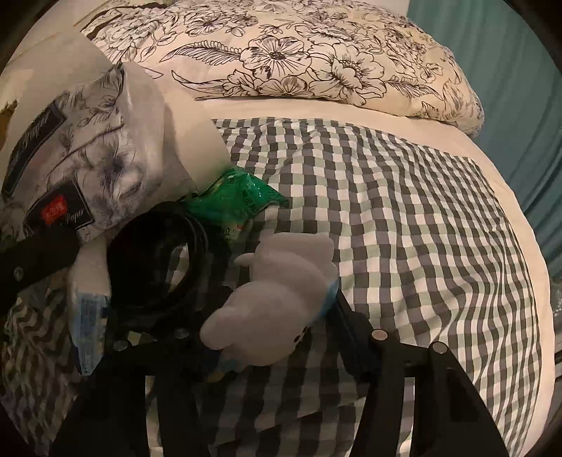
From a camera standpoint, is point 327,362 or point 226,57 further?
point 226,57

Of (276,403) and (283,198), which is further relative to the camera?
(283,198)

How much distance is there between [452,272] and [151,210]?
208 mm

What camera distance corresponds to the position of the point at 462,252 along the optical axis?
13.3 centimetres

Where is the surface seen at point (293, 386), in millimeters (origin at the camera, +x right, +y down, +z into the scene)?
(6, 75, 89)

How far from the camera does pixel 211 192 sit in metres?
0.14

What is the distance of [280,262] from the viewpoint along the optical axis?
0.294ft

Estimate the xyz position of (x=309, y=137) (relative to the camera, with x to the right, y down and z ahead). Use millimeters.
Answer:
(28, -98, 200)

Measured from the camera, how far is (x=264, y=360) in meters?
0.08

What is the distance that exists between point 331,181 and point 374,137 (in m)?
0.10

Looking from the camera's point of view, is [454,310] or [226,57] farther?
[226,57]

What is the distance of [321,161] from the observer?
18.1 cm

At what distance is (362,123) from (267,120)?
5.22 inches

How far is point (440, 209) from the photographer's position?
0.520 feet

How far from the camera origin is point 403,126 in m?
0.27

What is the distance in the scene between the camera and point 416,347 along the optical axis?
68mm

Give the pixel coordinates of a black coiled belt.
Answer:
(155, 257)

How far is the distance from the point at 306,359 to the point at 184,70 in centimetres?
38.3

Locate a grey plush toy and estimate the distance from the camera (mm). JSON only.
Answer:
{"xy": [281, 299], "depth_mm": 81}
